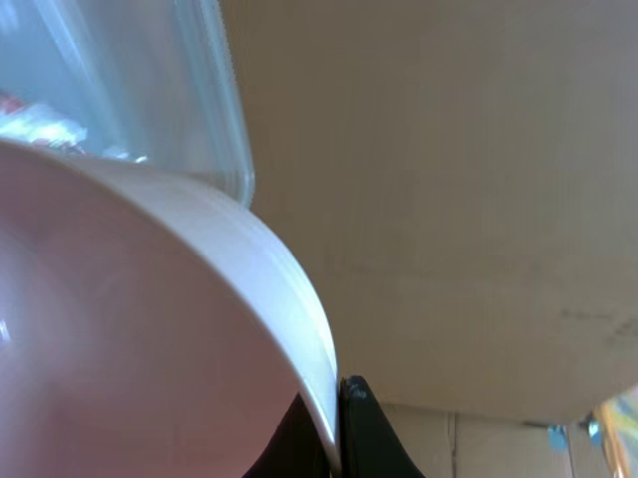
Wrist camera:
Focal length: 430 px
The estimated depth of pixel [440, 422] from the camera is 120 centimetres.
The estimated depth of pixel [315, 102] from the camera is 47 centimetres.
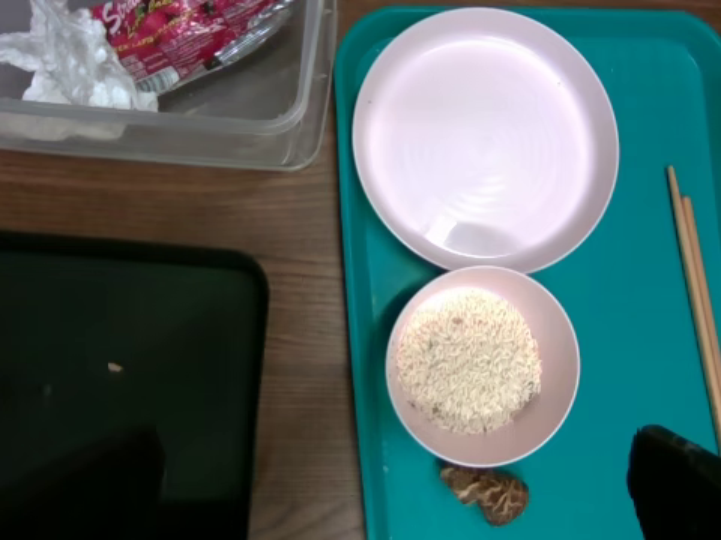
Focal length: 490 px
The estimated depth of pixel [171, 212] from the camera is 33 centimetres.
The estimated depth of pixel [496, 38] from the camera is 34 centimetres.
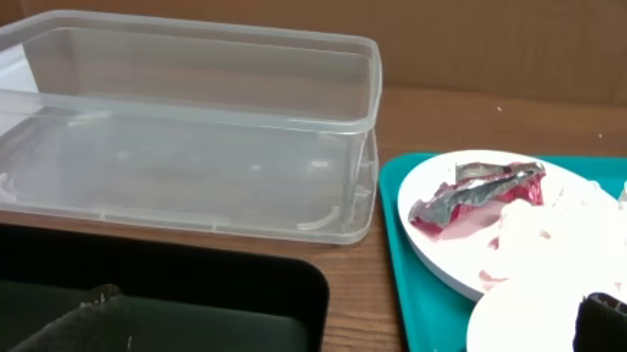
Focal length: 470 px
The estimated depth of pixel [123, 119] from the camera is 31 centimetres.
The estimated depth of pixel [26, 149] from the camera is 34 centimetres.
